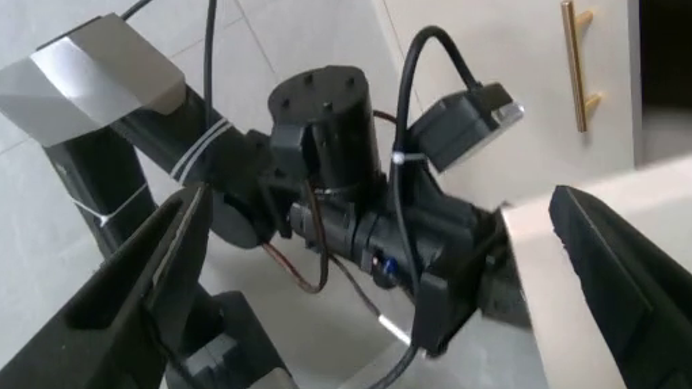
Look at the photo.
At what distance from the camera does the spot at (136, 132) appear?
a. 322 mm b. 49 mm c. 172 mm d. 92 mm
a
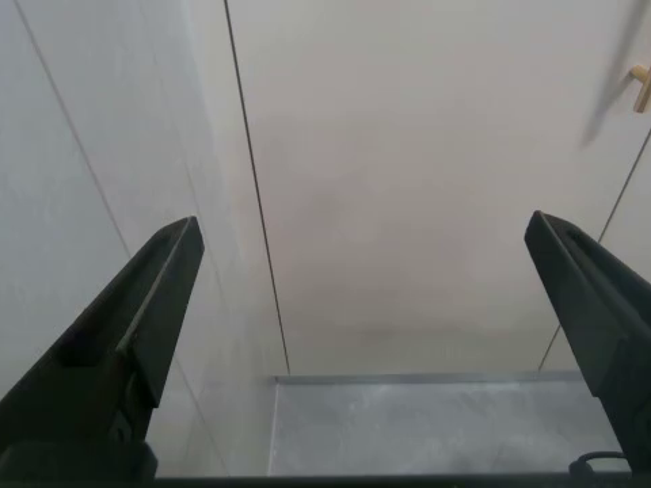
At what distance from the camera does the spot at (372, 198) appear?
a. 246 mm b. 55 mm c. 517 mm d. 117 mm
c
